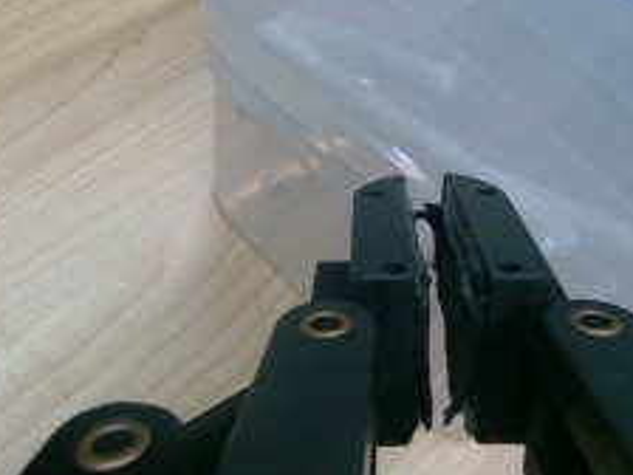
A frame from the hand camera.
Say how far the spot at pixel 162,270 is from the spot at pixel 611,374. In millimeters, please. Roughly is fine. 226 millimeters
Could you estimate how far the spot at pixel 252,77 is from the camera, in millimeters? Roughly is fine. 193 millimeters
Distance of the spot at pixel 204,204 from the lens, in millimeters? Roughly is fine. 284 millimeters
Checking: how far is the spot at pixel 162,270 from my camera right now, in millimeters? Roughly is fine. 267 millimeters
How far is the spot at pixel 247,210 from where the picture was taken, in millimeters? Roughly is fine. 264 millimeters
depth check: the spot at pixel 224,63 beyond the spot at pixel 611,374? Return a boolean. true
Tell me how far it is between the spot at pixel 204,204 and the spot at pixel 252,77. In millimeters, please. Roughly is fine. 102 millimeters
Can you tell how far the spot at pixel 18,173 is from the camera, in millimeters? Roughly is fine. 275 millimeters
